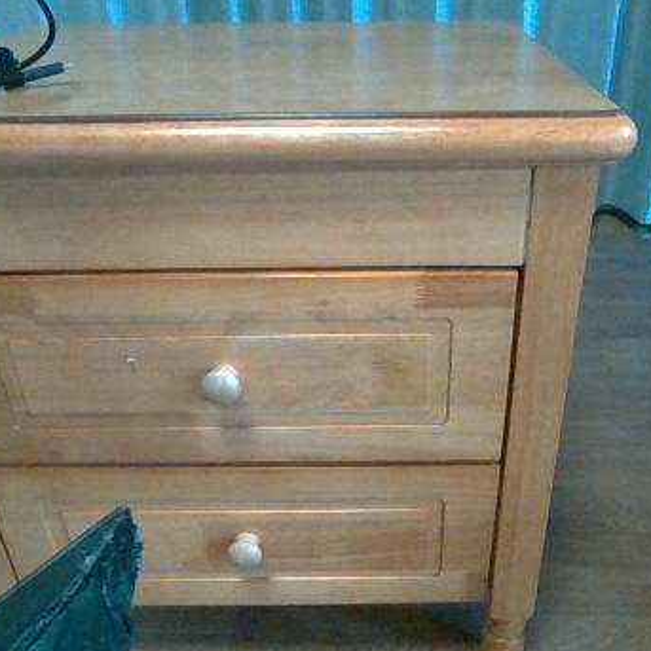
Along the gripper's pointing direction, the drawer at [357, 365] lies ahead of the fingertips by 34.3 centimeters.
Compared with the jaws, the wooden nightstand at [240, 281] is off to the left.
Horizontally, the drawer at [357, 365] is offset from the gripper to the left.
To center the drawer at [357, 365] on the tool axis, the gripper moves 1.9 centimeters left and 17.9 centimeters down.
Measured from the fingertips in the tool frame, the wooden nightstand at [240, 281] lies 8.9 centimeters left, 11.9 centimeters down and 33.9 centimeters forward.
